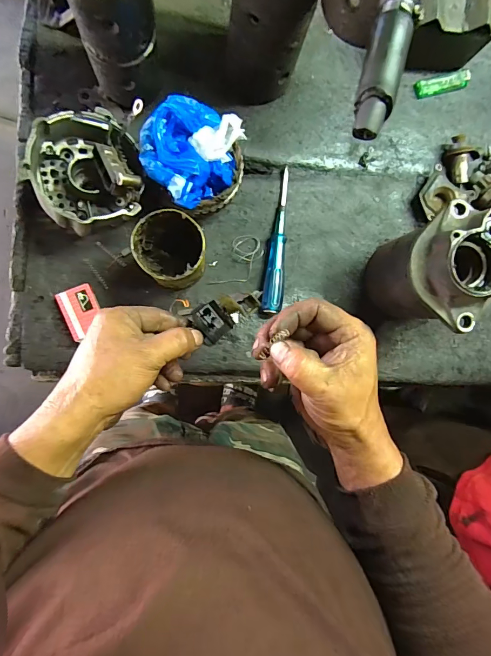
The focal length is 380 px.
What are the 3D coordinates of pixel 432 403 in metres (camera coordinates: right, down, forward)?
(0.673, 0.270, 1.361)

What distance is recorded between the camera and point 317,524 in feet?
0.977

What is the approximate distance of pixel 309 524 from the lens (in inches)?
11.41

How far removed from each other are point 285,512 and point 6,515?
0.641 ft

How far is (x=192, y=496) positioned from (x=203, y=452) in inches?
2.59

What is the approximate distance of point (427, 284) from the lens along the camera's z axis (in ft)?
1.321

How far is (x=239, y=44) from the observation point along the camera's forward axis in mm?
421

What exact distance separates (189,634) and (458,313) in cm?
37.0

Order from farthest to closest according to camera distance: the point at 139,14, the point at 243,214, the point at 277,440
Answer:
the point at 277,440, the point at 243,214, the point at 139,14

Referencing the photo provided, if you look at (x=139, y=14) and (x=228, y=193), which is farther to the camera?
(x=228, y=193)

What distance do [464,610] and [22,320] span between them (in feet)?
1.721

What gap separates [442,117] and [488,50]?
12.7 cm

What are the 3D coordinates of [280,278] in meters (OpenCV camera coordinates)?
(0.045, -0.066, 0.493)

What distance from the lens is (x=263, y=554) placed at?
0.785ft

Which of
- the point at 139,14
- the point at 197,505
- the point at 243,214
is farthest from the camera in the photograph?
the point at 243,214

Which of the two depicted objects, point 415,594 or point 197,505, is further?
point 415,594

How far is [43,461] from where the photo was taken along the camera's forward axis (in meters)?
0.272

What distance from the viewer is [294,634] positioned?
212 mm

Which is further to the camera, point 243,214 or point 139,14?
point 243,214

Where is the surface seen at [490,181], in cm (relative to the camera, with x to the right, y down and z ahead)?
(33.3, -19.9, 51.0)

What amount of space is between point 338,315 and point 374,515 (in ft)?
0.521

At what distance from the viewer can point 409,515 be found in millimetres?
291

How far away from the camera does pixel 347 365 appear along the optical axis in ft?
0.907
